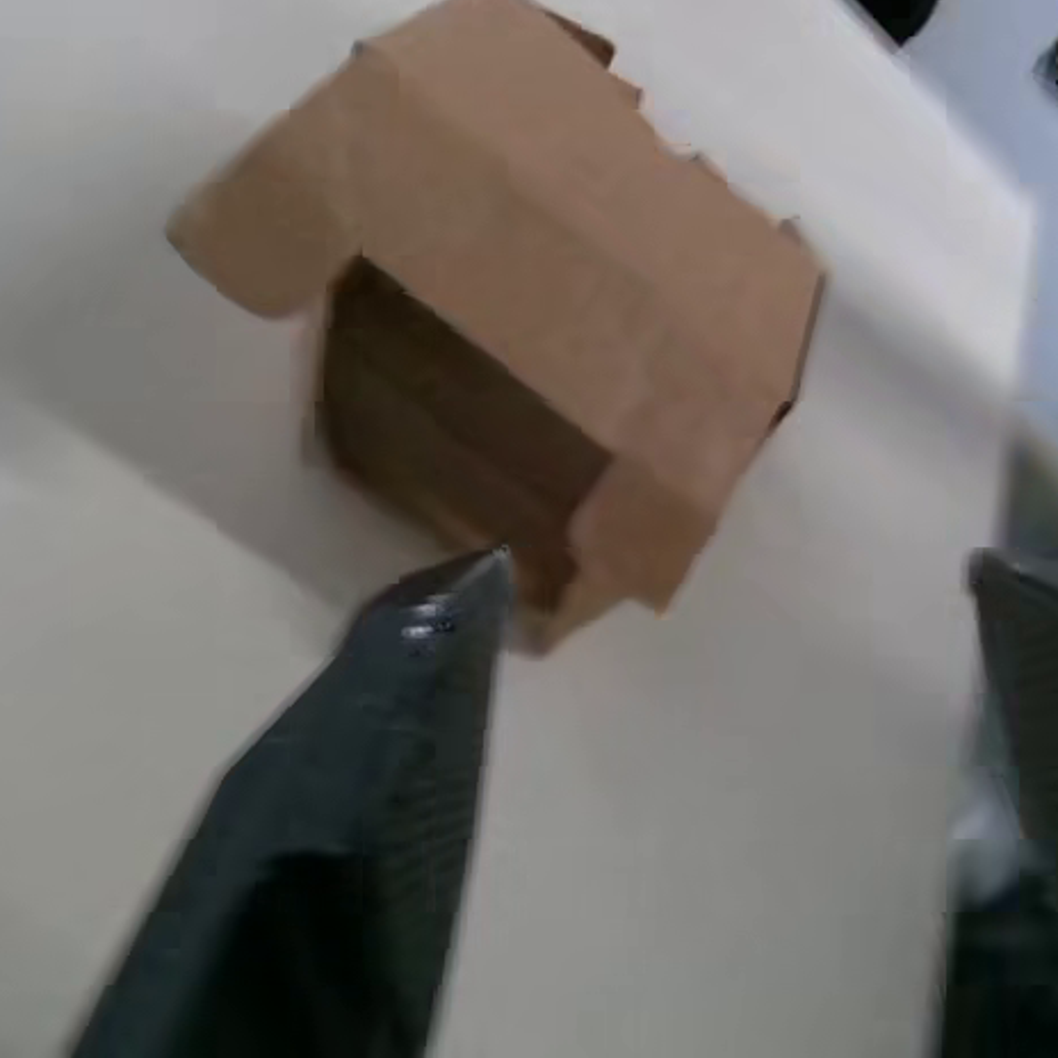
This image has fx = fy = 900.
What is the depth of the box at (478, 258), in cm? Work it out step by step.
Physical size ≈ 10.1 cm
Edges: (313, 89), (722, 508)
Size in pixels = √((722 − 313)² + (508 − 89)²) = 586 px
Distance = focal length × physical size ÷ size in pixels = 900 × 10.1 ÷ 586 = 15.5 cm
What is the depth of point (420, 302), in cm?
15.0
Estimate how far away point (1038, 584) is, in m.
0.083
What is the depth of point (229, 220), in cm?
14.9
